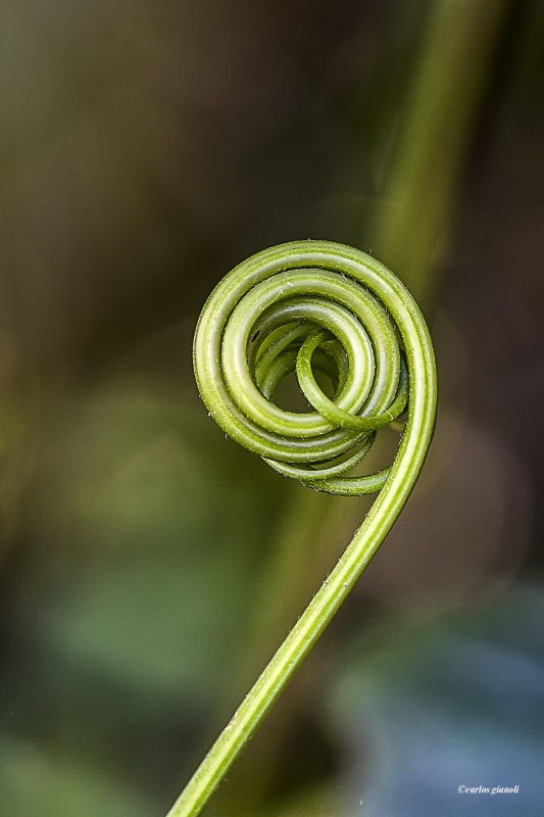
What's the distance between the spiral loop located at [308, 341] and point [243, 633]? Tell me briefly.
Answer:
I get 22 millimetres.
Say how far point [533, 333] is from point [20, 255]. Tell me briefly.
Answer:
32 millimetres
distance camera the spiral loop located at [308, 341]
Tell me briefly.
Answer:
45 millimetres.
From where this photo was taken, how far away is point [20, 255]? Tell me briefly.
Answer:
Roughly 52 millimetres.
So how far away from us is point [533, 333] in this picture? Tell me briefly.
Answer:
Around 58 millimetres.
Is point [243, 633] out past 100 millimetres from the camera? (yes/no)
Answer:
no
